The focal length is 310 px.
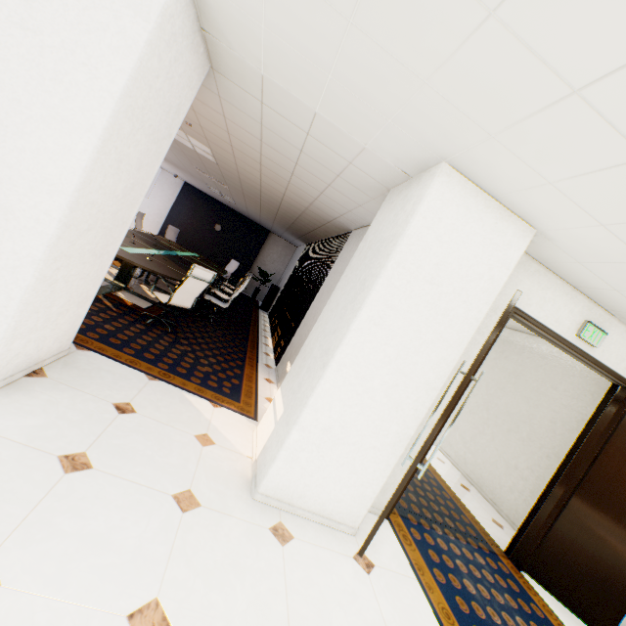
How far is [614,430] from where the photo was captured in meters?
3.56

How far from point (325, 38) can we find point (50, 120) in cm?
171

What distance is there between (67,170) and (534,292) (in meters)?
3.96

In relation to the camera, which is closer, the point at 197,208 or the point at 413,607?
the point at 413,607

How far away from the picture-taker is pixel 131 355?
3639mm

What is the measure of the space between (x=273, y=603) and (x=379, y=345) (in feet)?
5.74

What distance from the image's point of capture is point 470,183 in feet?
7.84

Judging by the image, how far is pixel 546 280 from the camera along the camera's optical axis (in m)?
3.10

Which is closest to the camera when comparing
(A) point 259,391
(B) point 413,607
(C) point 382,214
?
(B) point 413,607

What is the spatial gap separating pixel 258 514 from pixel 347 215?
13.8 ft

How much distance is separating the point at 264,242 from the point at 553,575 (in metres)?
13.1

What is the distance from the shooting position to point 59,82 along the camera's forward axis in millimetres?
1862

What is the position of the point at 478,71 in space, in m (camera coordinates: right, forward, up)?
(0.80, 1.50, 1.16)

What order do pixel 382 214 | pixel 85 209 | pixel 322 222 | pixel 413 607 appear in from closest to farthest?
pixel 85 209, pixel 413 607, pixel 382 214, pixel 322 222

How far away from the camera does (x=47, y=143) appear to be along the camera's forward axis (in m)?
1.90

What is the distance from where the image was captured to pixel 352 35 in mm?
1689

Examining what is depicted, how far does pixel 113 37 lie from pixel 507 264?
123 inches

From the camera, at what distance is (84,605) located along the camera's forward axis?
1382mm

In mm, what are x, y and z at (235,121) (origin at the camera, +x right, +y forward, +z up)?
(-937, 3771, 2304)

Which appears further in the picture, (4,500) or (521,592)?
(521,592)

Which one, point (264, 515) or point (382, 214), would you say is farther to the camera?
point (382, 214)

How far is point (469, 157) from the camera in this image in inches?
84.0

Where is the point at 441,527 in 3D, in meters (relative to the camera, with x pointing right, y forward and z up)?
(1.50, 3.65, -2.51)
